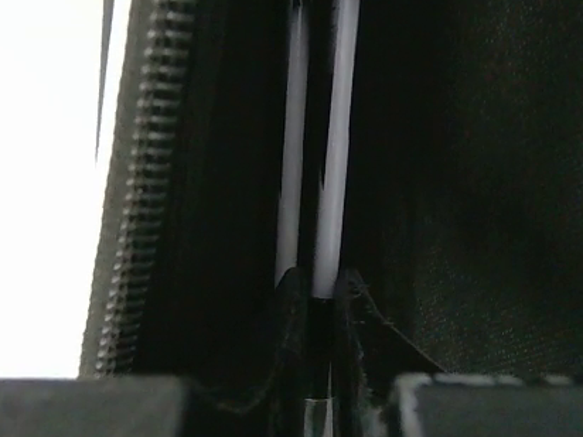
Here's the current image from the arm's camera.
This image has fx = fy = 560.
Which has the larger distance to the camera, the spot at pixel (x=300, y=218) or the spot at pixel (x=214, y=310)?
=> spot at pixel (x=300, y=218)
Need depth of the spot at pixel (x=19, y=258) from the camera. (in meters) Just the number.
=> 0.738
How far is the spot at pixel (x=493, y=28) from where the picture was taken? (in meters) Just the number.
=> 0.134
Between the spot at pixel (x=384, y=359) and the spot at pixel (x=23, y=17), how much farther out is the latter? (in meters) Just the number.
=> 0.668
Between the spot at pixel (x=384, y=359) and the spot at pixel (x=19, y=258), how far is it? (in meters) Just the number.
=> 0.749
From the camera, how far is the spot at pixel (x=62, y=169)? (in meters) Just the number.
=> 0.769
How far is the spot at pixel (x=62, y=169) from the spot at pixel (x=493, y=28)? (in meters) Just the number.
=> 0.730
